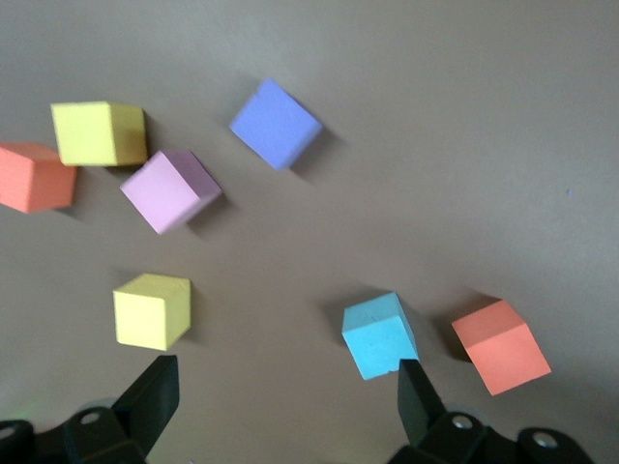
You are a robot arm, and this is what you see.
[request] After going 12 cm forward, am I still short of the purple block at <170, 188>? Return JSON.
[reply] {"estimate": true}
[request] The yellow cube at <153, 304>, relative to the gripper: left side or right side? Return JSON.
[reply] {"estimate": "left"}
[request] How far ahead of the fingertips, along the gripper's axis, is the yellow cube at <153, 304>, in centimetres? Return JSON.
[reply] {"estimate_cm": 23.8}
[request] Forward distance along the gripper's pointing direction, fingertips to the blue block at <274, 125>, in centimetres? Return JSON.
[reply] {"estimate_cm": 19.1}
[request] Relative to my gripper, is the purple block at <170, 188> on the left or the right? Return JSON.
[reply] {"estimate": "left"}
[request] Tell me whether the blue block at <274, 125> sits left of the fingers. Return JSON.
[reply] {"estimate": true}
